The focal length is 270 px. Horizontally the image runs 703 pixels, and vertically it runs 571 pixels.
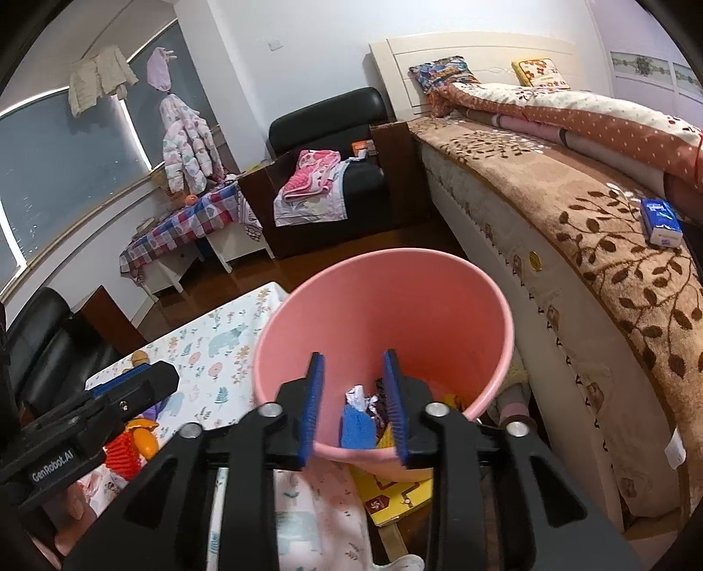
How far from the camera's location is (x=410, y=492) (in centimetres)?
28.2

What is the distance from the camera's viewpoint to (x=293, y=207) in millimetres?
1281

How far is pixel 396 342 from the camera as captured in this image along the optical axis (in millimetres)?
356

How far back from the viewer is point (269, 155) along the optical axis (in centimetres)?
174.3

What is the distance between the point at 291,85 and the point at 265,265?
1.31 m

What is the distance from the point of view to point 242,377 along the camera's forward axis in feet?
0.88

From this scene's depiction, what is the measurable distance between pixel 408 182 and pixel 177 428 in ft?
4.24

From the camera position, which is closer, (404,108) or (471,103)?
(471,103)

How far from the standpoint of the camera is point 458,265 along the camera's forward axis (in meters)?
0.25

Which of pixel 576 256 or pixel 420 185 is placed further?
pixel 420 185

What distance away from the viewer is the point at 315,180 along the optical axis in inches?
47.53

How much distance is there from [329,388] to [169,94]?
207.4 cm

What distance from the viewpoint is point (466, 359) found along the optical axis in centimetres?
29.4

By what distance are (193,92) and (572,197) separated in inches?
95.48

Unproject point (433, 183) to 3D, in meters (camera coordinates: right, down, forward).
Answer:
(0.365, -0.483, 1.125)

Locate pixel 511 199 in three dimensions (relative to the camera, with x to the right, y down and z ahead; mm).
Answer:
(286, -163, 409)

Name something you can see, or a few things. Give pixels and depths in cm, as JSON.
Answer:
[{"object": "round pink plastic bin", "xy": [462, 307], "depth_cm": 26.5}]
